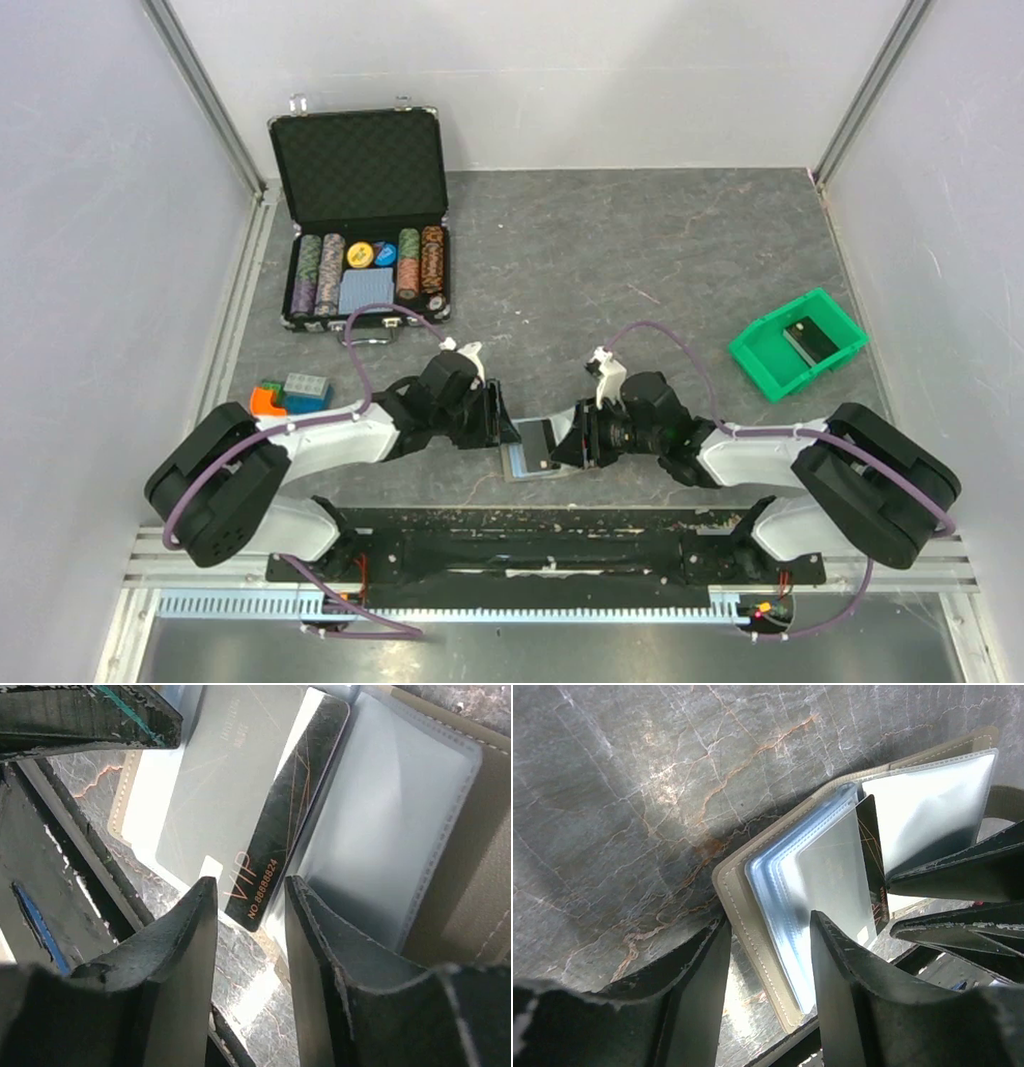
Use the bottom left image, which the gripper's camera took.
- what's the side-to-side gap from the fingers to the black credit card at (284, 843)
I need it in cm.
- right: 1.1 cm
- The black credit card at (284, 843) is how far from the camera (cm)?
- ~14.2 cm
